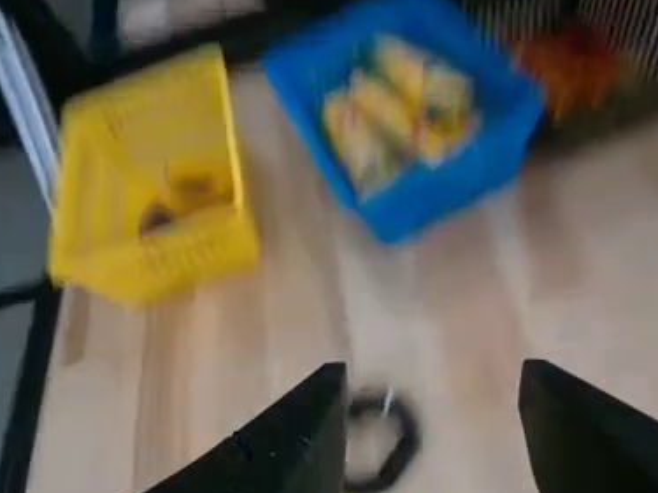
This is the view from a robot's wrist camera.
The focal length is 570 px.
The three-part move needed to put the fingertips on the blue bin at (407, 13) is 0.2 centimeters to the left, 9.7 centimeters up and 30.6 centimeters forward.
The distance separating the yellow bin at (120, 258) from the fingertips is 25.0 centimeters.
